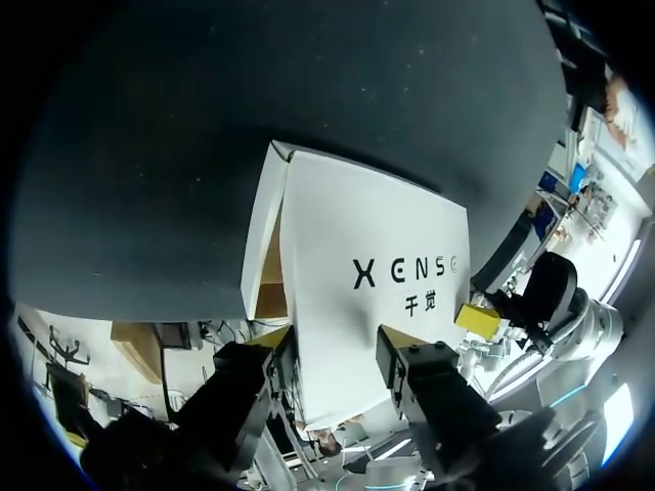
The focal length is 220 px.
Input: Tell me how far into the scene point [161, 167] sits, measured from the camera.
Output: 0.095 metres.
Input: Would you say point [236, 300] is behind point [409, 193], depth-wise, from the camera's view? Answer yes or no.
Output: Yes.
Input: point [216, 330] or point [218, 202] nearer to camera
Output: Point [218, 202].
